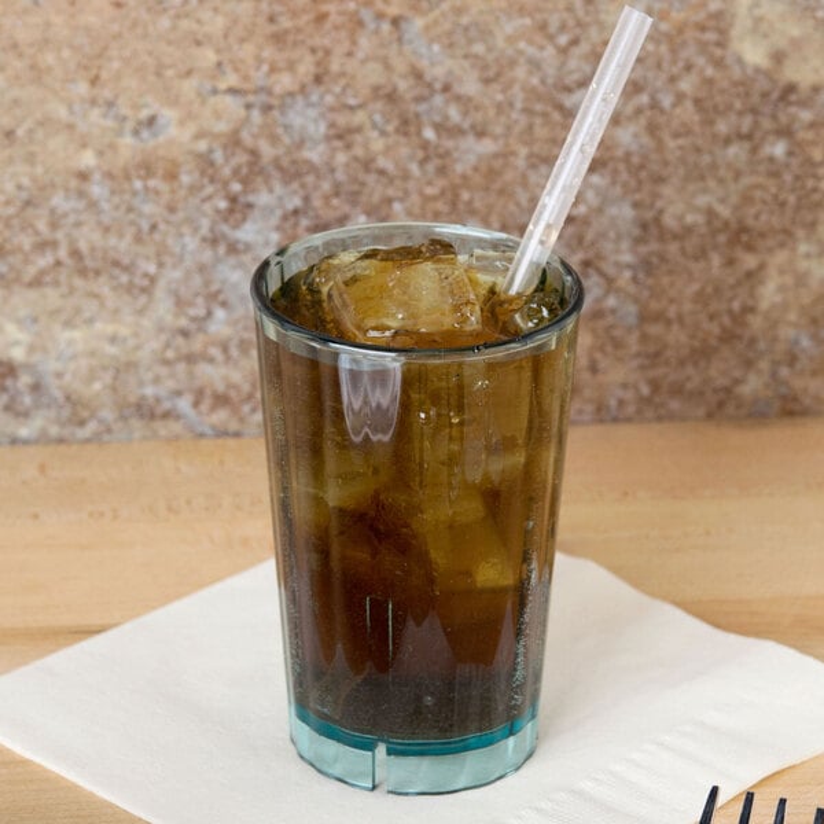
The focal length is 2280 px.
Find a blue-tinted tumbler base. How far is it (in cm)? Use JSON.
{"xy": [414, 756], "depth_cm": 58.7}
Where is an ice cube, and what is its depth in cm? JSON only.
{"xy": [405, 298], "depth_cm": 57.0}
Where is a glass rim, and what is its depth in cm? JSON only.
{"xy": [409, 350], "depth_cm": 54.2}
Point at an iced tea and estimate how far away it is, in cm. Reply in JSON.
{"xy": [416, 496], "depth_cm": 56.0}
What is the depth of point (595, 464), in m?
0.781
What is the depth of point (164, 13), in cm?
74.6
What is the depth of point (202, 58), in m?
0.753
